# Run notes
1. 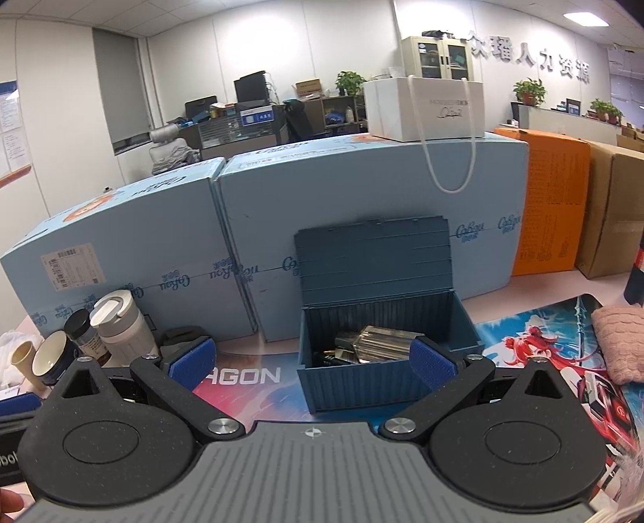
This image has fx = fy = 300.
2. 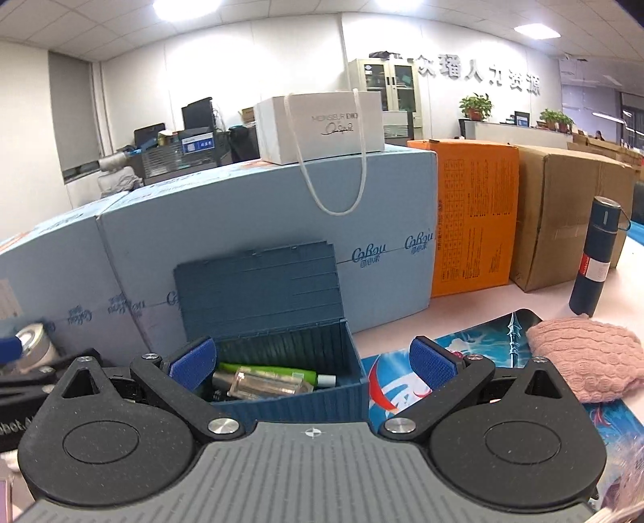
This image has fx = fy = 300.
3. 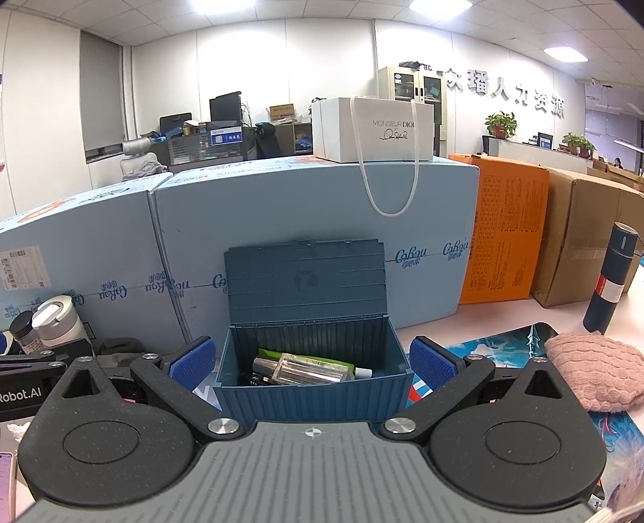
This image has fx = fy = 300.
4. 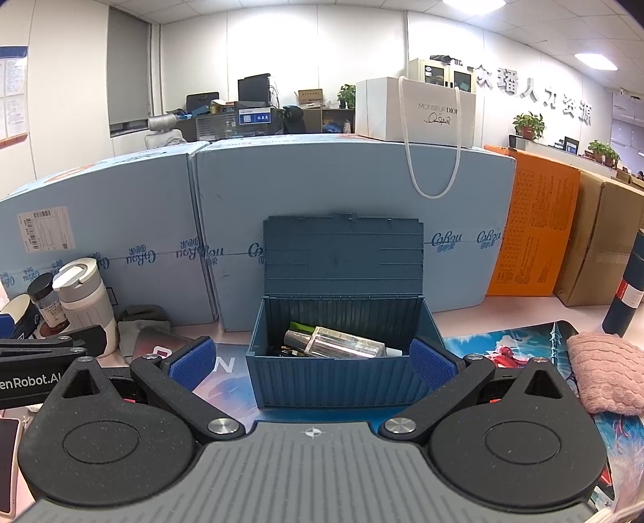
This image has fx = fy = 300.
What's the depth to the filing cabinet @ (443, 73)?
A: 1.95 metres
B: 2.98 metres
B
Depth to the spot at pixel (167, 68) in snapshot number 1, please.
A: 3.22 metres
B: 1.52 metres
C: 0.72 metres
A
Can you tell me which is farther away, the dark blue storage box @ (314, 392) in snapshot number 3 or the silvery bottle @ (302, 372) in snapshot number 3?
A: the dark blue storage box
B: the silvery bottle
B
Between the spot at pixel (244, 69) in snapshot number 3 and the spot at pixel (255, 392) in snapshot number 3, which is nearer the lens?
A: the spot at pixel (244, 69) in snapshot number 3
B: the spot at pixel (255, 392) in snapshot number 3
B
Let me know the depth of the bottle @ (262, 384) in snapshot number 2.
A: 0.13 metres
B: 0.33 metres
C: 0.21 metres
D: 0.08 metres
B
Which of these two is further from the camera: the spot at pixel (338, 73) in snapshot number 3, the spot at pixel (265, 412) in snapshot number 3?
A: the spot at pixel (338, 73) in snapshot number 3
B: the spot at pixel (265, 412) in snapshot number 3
A
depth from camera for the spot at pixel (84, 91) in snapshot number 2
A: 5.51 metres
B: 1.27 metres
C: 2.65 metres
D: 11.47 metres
C
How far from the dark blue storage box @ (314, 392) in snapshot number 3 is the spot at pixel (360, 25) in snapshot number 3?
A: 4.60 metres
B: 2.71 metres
A
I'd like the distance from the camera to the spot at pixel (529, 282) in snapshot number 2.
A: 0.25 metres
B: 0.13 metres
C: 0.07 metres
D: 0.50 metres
D
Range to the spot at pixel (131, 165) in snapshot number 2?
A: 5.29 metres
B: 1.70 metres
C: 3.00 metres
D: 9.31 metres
C
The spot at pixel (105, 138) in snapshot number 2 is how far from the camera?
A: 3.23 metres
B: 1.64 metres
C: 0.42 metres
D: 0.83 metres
A
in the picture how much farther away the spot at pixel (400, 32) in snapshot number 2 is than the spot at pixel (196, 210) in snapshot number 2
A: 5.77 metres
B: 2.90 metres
B
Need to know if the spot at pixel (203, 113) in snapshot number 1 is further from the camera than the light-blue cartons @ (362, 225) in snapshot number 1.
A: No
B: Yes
B
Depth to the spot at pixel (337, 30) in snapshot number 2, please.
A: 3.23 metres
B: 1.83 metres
A
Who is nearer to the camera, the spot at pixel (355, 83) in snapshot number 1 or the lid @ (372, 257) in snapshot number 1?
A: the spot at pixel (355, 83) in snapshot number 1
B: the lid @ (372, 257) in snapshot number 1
B
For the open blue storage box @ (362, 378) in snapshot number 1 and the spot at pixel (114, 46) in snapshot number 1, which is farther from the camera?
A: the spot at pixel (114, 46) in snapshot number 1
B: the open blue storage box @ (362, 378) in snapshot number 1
A
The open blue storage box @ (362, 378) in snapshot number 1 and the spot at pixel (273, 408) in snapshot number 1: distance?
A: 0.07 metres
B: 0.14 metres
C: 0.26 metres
B
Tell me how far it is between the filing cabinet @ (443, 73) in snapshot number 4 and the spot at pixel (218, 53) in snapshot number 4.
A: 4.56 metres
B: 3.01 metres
B
